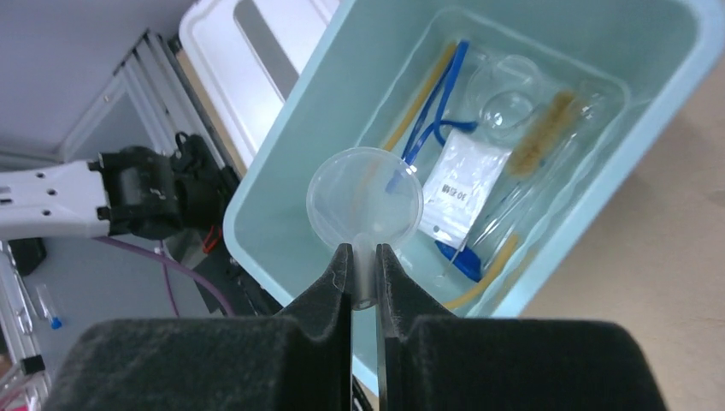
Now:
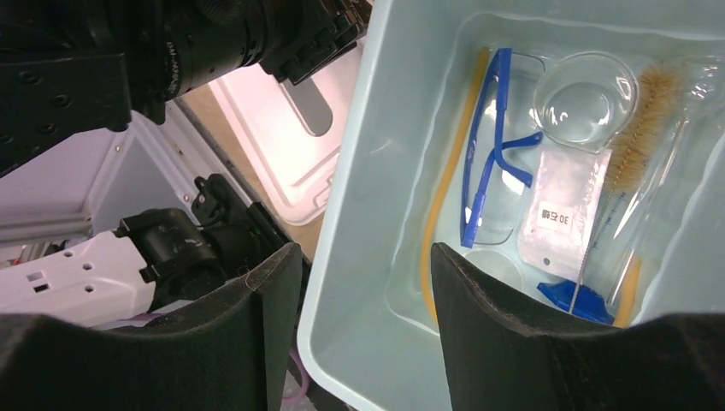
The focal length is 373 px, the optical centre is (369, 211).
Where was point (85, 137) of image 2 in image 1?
[77, 81]
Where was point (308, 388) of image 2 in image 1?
hidden
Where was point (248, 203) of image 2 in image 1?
[221, 165]
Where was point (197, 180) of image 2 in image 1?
[178, 134]
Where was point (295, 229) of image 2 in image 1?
hidden
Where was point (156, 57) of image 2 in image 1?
moved
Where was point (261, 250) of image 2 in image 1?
[224, 207]
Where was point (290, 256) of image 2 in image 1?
on the gripper
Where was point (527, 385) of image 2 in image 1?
on the gripper
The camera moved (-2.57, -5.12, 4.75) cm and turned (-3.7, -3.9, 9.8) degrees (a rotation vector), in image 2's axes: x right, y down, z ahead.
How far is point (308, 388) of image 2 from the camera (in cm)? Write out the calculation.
In image 1: hidden, so can't triangulate
Depth ≈ 42.9 cm
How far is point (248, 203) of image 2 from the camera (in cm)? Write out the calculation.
In image 1: (221, 165)
Lens distortion: small
Without the rotation = (221, 165) rotated by (3.7, 3.9, -9.8) degrees = (241, 165)
Parallax in y = 165 - 203 = -38 px
Pixels from centre = 165 - 211 = -46 px
Depth = (focal length · move down - pixels from centre · move ahead) / parallax = (373 · (-5.12) - (-46) · 4.75) / (-38) = (-1909.76 - (-218.5)) / (-38) = -1691.26 / (-38) = 44.5 cm
